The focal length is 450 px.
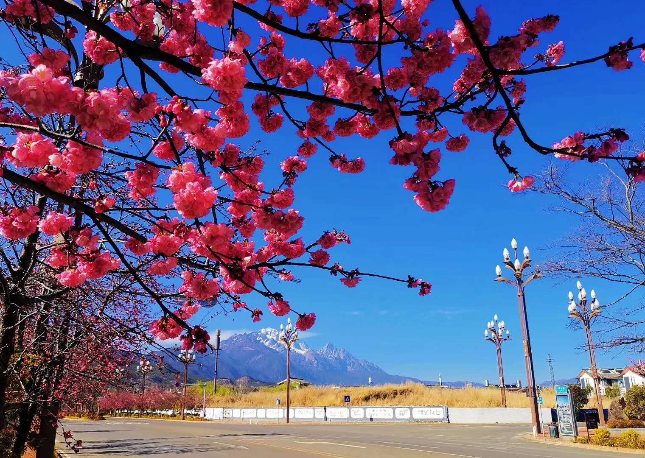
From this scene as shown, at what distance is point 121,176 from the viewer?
18.6 feet

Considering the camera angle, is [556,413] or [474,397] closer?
[556,413]

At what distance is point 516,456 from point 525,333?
25.2ft

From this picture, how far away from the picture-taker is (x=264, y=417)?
4147cm

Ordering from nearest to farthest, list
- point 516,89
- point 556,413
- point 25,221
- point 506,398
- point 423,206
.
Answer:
1. point 423,206
2. point 25,221
3. point 516,89
4. point 556,413
5. point 506,398

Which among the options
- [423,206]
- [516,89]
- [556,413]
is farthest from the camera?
[556,413]

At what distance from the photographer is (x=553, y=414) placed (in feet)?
74.2

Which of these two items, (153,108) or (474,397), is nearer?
(153,108)

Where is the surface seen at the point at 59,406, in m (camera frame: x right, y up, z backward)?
(-5.78, -3.90, -9.88)

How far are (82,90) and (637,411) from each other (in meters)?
32.7

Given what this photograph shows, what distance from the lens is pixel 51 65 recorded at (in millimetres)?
3611

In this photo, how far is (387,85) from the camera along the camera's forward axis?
384cm

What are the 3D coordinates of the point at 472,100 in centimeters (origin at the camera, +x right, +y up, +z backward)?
(114, 98, -342)

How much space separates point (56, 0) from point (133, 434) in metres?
26.8

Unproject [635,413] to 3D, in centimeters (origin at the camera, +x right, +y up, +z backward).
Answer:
(1791, -1056, -2577)

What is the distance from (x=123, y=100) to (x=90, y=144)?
390 millimetres

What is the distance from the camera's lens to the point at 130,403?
187 ft

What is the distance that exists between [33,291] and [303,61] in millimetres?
6337

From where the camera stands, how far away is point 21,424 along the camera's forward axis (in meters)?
9.34

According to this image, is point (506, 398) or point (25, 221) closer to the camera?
point (25, 221)

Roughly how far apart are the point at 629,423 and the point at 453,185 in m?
24.7

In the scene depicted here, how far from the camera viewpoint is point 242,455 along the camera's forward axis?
13805 millimetres

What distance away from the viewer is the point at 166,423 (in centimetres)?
3641
